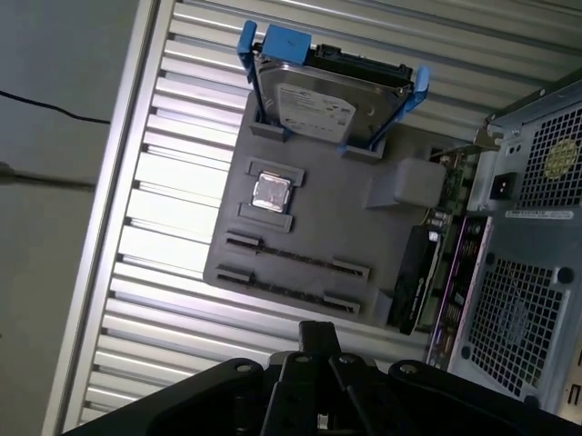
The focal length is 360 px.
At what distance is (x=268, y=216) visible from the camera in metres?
0.355

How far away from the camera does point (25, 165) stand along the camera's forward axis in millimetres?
1124

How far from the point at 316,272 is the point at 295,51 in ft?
0.708

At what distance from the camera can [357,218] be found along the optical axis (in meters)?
0.363

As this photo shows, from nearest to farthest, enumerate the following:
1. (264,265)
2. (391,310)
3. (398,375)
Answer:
(398,375) → (391,310) → (264,265)

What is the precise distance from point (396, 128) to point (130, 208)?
0.287 metres

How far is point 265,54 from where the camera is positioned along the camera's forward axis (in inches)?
8.34

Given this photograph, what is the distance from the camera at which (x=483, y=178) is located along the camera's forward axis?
0.360m

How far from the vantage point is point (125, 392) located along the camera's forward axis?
14.77 inches

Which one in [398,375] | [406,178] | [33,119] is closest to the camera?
[398,375]

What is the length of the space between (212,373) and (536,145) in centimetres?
32.1

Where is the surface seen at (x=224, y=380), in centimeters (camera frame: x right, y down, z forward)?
(-1.8, 4.3, 9.7)

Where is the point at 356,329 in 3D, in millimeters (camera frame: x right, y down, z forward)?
(68, 111, 372)

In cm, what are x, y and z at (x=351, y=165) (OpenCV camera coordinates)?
(6.0, -5.7, 36.3)

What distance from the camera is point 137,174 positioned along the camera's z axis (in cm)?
37.1

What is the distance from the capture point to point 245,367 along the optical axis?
0.346 feet

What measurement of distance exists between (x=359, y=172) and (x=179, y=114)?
19.5 centimetres

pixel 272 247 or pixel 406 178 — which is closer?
pixel 406 178

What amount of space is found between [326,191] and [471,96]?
0.595ft

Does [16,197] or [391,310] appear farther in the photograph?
[16,197]

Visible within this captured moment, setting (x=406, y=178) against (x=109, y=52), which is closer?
(x=406, y=178)

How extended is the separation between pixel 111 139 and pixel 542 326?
403 mm

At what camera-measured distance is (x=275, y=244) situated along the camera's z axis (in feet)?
1.190
